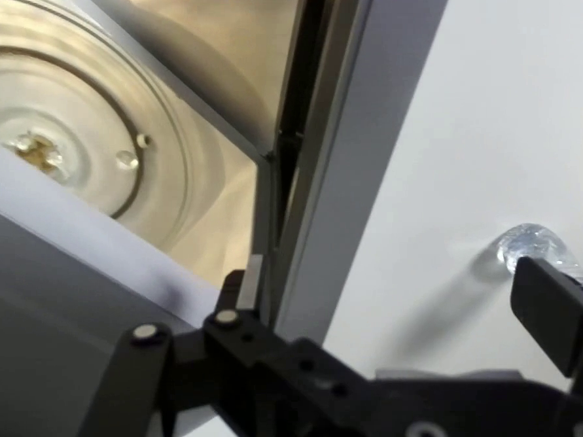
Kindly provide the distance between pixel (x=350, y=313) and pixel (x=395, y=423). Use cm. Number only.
52.1

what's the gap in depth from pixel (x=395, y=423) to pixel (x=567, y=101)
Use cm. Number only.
34.9

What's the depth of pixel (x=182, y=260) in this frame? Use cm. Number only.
43.7

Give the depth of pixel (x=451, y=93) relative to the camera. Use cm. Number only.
41.5

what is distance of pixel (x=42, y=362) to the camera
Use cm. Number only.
22.1

